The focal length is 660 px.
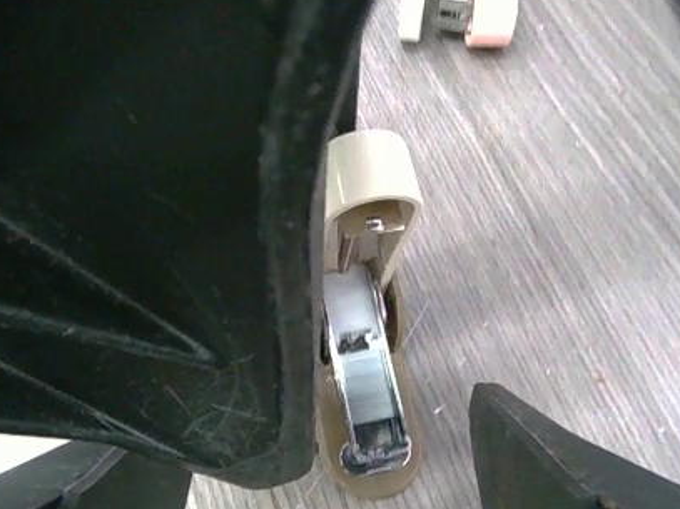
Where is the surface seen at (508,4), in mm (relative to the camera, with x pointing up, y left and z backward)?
(89, -60, -242)

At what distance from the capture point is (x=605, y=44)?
26.1cm

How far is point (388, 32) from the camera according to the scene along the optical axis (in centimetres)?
26.8

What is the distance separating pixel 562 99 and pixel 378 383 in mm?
136

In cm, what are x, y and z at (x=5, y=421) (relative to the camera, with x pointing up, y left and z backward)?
(-1.9, 3.8, -7.3)

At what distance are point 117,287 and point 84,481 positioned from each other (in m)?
0.037

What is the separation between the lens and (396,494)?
0.179m

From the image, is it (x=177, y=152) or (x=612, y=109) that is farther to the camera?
(x=612, y=109)

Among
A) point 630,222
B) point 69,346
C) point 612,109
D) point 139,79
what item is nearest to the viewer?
point 139,79

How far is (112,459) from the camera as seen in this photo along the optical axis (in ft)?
0.308

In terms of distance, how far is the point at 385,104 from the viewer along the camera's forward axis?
0.250 metres

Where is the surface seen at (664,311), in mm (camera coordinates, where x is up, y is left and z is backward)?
(-18, -102, -204)

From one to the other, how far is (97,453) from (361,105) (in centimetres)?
18.1

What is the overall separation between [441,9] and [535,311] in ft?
0.398

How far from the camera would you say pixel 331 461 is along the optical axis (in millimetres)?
184

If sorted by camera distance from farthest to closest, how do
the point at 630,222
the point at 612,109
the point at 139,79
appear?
the point at 612,109, the point at 630,222, the point at 139,79

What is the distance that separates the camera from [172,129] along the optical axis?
49 millimetres

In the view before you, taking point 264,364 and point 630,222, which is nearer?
point 264,364

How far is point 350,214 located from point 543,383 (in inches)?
3.58

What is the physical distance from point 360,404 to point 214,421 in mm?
100

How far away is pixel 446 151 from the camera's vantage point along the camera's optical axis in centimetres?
23.8

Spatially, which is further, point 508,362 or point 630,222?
point 630,222

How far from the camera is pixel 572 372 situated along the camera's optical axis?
0.640 feet
